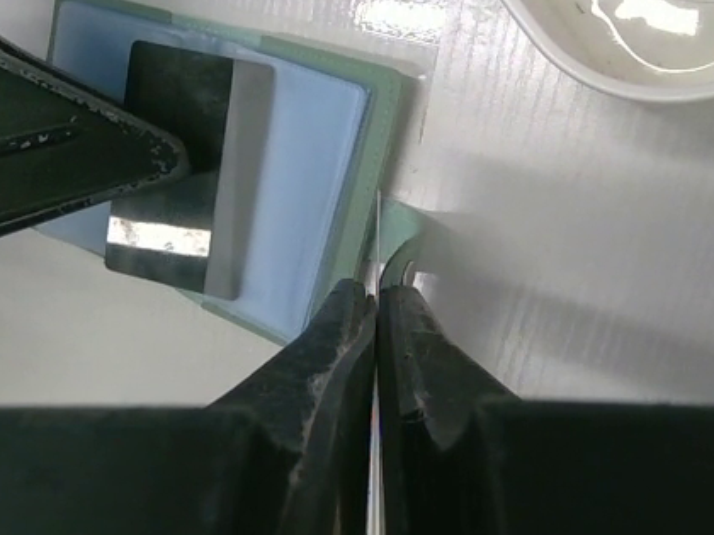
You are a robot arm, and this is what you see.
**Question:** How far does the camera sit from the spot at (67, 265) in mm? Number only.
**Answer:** 294

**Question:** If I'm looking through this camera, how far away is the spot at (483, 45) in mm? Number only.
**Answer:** 202

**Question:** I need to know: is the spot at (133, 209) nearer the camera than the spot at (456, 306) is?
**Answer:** no

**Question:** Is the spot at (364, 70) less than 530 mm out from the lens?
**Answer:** yes

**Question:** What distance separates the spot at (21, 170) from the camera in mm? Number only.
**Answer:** 204

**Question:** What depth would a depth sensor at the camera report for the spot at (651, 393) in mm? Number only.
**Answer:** 198

